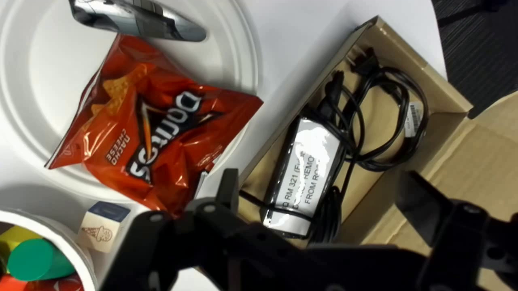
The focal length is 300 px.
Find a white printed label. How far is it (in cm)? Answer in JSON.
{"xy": [414, 113], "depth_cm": 30.3}
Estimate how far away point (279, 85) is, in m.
0.290
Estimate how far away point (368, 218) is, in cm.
29.5
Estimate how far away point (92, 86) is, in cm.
25.2
